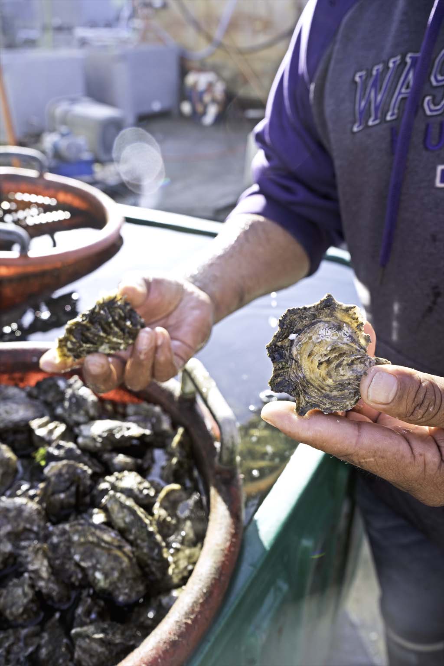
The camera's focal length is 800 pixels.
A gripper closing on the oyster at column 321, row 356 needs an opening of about 0.07 meters.
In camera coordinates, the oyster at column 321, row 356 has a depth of 0.52 meters.
